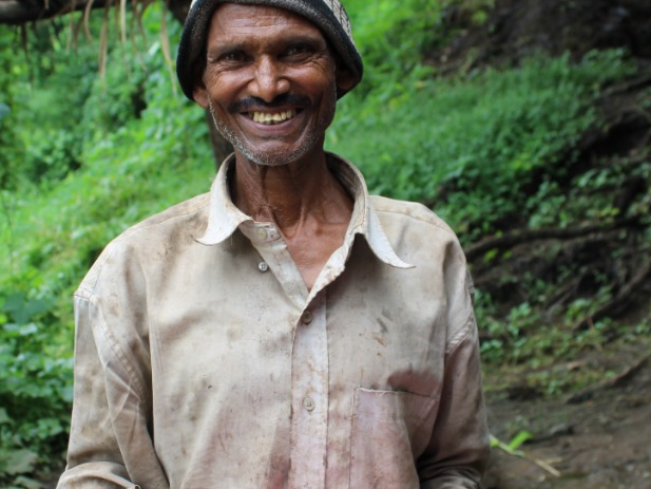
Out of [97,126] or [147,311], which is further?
[97,126]

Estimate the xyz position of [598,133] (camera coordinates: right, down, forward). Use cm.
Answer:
(224, -91, 939)

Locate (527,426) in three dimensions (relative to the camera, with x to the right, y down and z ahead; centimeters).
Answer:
(117, 106, 663)

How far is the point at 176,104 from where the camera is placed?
11.7m

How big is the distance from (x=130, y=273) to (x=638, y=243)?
7.06m

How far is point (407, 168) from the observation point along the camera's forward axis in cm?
938

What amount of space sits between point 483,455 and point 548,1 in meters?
10.4

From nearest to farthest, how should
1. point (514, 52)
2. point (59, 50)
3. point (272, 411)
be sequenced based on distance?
1. point (272, 411)
2. point (59, 50)
3. point (514, 52)

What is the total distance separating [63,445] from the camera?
5.91 m

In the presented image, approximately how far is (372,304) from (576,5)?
10.3 metres

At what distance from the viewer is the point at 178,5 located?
16.9ft

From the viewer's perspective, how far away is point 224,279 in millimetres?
1813

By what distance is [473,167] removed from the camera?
9327 mm

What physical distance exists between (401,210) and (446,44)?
10.7 meters

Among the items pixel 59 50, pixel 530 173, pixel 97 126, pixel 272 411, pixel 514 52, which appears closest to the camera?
pixel 272 411

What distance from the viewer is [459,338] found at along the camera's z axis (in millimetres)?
1878

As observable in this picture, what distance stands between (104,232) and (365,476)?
9.10 meters

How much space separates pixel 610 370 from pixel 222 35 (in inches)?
229

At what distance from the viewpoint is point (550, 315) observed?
807 cm

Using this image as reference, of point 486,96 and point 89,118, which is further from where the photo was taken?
point 89,118

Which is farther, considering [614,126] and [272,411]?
[614,126]

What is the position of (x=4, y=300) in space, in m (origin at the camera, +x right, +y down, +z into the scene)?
(-1.90, 0.33, 6.69)

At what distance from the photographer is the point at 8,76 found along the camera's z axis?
1229 cm
